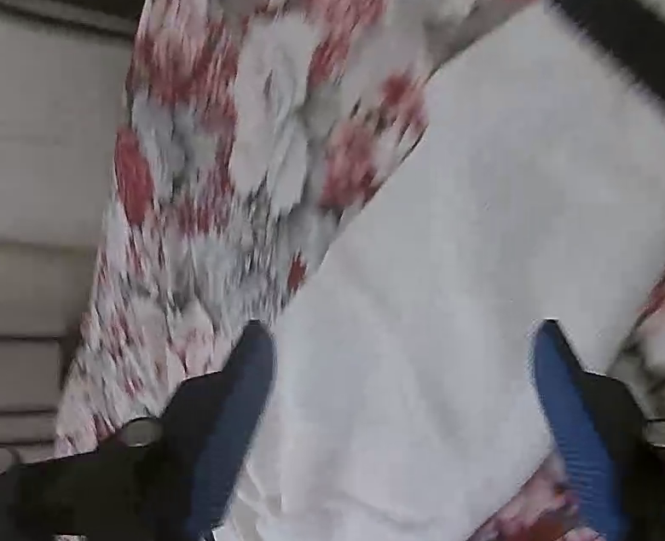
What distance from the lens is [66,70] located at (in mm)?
690

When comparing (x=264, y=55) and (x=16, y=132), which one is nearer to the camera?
(x=264, y=55)

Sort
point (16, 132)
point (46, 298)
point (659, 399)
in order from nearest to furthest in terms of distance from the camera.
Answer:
point (659, 399) → point (16, 132) → point (46, 298)

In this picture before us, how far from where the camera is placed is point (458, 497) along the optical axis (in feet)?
0.592

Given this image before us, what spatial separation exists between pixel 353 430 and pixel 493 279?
0.100m

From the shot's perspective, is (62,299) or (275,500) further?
(62,299)

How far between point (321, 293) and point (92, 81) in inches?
26.72

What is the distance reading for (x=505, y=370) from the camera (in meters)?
0.176

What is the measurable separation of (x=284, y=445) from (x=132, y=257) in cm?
19.0

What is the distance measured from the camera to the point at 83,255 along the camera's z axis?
0.755m

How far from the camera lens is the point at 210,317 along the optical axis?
333 millimetres

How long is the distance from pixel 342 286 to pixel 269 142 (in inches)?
3.49

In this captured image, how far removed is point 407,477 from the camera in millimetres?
203

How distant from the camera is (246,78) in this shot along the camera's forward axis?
0.274 meters

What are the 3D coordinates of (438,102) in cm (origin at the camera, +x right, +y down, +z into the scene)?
(4.0, -6.3, 18.7)

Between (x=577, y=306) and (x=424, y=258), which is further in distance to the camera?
(x=424, y=258)

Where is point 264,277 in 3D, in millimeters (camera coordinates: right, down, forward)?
(-36, 4, 278)

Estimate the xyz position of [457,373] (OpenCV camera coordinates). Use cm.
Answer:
(4.6, 4.0, 19.2)

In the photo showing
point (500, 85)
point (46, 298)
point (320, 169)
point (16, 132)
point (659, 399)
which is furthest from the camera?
point (46, 298)

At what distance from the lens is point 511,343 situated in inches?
6.86

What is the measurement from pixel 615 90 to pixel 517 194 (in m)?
0.050

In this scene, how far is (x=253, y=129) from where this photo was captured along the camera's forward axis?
0.902ft

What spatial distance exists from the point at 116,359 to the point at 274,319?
0.776 ft
